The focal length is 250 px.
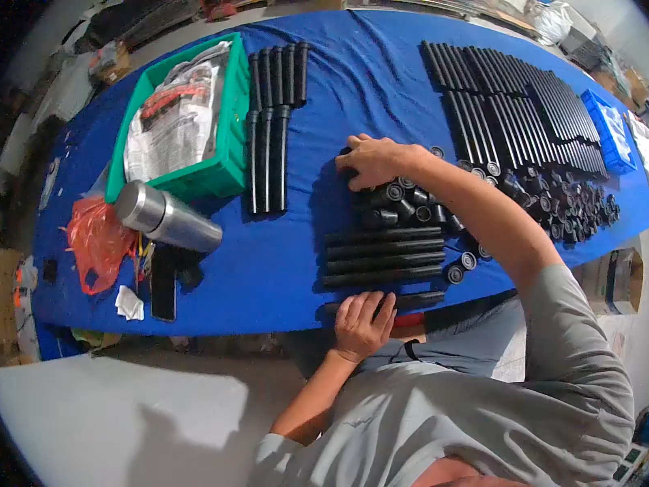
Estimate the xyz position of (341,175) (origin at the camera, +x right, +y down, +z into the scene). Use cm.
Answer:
(3.2, -12.9, 46.1)

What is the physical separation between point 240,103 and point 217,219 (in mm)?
266

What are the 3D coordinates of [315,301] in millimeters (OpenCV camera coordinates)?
(-16, 105, 443)

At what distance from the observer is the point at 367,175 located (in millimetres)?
377

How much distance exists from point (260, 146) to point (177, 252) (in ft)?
0.92

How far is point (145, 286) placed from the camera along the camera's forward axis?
44.0 cm

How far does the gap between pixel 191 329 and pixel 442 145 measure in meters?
0.66

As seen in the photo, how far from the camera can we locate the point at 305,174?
47.6 cm

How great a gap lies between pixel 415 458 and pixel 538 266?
23.7cm

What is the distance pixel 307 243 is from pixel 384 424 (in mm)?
329

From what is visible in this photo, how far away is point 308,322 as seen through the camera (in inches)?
17.40

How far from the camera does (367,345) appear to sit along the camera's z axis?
0.39m

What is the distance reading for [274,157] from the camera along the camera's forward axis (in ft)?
1.55

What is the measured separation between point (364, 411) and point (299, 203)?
0.37 metres

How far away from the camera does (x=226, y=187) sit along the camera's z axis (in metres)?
0.44

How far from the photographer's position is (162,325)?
1.432 feet

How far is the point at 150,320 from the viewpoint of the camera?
43.5cm

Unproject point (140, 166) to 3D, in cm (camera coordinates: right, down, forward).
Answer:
(-40.5, -16.7, 41.2)
